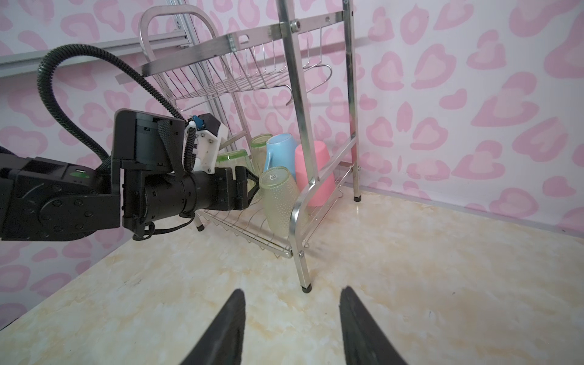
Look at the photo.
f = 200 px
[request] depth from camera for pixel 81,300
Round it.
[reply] I'd say 0.41 metres.
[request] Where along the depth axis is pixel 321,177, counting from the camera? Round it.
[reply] It's 0.30 metres away.
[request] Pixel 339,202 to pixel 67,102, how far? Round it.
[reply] Roughly 0.66 metres in a straight line.
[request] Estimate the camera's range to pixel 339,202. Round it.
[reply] Approximately 0.48 metres.
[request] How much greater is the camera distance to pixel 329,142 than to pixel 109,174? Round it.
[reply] Looks like 0.31 metres.
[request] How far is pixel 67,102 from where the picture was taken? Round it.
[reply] It's 0.47 metres away.
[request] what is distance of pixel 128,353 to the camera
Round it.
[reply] I'd estimate 0.31 metres.
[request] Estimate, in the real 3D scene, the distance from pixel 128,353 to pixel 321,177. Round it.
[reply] approx 0.39 metres
